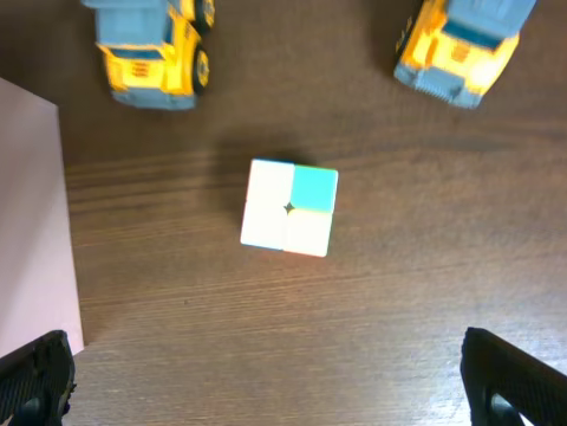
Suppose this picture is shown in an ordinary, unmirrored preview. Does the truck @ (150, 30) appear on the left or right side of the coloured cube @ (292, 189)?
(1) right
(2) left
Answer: 2
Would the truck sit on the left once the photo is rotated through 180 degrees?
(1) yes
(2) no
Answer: 2
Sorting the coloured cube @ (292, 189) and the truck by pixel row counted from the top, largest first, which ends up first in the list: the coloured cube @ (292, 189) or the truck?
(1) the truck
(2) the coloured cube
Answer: 2
